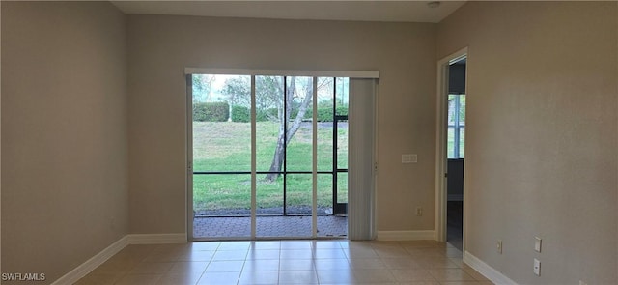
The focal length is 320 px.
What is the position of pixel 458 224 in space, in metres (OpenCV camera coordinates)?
(2.24, 1.23, 4.81)

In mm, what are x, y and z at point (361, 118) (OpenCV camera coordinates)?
(660, -303, 4016)

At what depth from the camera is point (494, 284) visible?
2.87 metres

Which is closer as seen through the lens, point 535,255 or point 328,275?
point 535,255

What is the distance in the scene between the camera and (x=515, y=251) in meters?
2.67

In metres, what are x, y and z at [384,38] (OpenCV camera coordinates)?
(0.95, -1.30, 4.01)

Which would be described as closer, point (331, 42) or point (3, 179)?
point (3, 179)

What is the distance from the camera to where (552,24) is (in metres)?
2.30

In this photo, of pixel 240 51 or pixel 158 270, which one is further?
pixel 240 51

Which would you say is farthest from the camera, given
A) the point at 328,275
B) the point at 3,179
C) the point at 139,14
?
the point at 139,14

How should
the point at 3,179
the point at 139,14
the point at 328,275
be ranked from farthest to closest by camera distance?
1. the point at 139,14
2. the point at 328,275
3. the point at 3,179

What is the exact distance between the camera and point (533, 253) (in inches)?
97.4

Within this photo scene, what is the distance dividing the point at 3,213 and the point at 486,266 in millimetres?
3871

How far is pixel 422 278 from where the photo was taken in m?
2.98

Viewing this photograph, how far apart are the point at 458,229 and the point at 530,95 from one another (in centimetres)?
264

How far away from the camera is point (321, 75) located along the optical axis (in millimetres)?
3951

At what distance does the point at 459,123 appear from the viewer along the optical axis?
6199 mm

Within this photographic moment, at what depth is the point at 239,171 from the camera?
4066 mm

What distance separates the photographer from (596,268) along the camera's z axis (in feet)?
6.49

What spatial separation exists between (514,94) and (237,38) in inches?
118

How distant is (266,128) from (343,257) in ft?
5.86

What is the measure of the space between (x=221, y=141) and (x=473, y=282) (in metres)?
3.10

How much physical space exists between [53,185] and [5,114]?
2.26 ft
